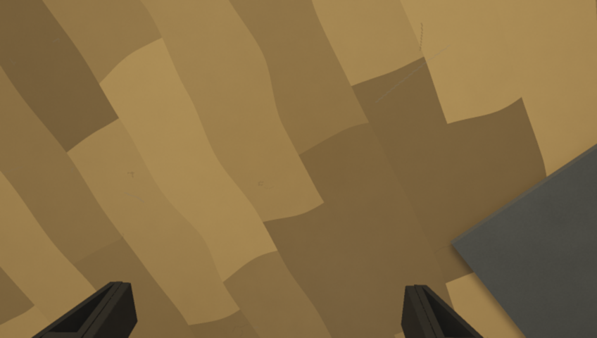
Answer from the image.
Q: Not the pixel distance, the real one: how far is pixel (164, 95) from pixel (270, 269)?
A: Approx. 3.5 inches
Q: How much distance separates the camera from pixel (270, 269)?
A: Approx. 6.9 inches
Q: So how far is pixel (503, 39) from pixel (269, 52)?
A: Approx. 3.4 inches
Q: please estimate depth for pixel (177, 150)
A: Approx. 6.2 inches
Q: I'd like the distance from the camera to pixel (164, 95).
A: Approx. 5.9 inches
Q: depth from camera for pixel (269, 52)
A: Approx. 5.7 inches
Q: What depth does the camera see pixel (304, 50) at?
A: Approx. 5.7 inches
